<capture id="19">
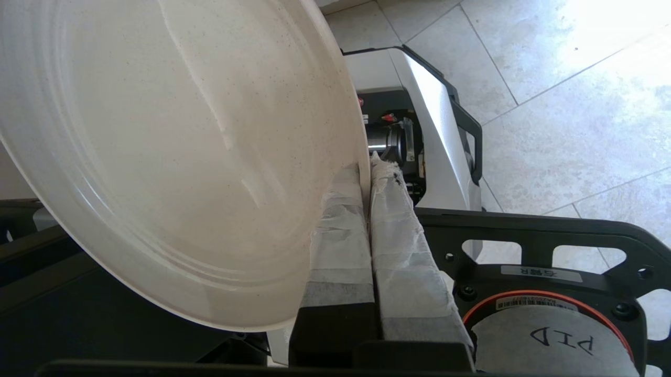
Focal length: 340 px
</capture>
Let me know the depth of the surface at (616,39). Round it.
Approx. 0.83 m.
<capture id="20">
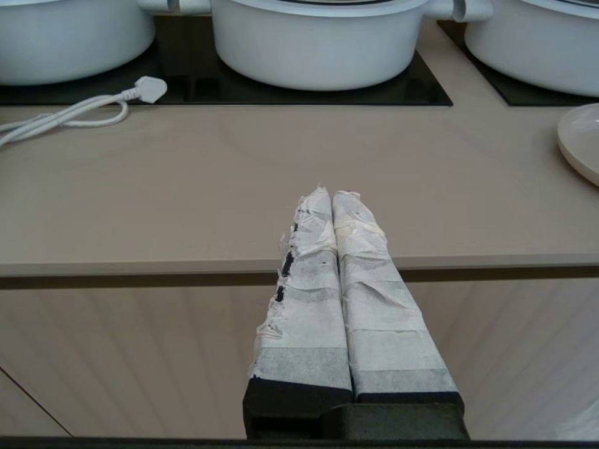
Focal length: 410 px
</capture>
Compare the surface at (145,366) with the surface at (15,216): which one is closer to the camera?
The surface at (15,216).
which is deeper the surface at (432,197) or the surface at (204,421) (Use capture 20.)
The surface at (204,421).
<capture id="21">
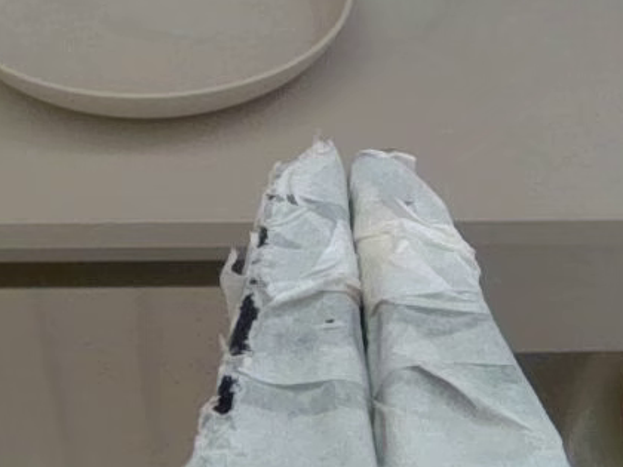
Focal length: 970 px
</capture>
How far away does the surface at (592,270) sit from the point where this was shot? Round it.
Approx. 0.43 m.
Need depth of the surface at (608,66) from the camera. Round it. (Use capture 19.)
Approx. 0.86 m.
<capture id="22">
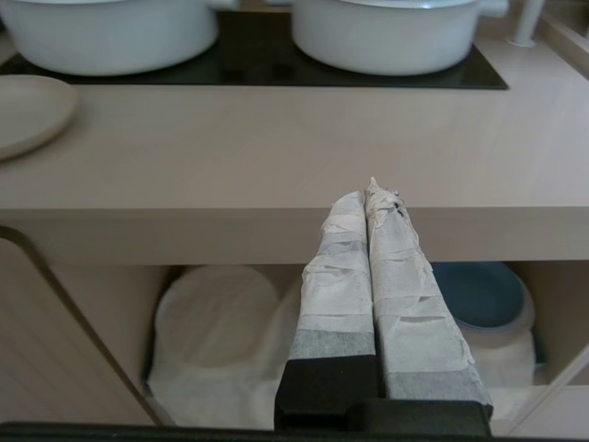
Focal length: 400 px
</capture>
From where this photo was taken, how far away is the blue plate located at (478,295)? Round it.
Approx. 0.78 m.
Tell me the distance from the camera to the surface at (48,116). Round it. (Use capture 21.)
Approx. 0.44 m.
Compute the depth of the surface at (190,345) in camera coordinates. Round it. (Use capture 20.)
Approx. 0.45 m.
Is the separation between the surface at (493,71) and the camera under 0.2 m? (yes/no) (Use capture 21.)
No.
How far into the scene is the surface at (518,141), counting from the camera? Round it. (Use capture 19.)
Approx. 1.01 m.
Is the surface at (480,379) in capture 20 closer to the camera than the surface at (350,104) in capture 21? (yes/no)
No.
